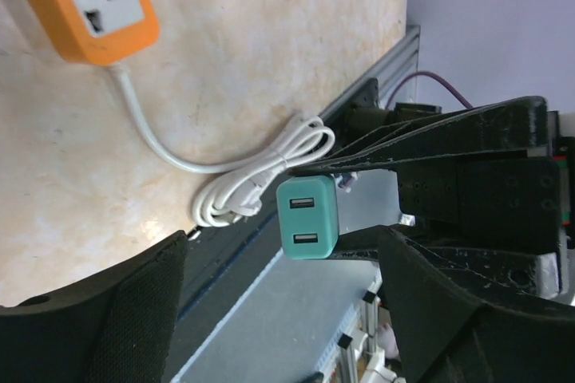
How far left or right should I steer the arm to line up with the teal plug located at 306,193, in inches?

0.4 inches right.

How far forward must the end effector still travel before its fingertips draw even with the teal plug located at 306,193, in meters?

0.028 meters.

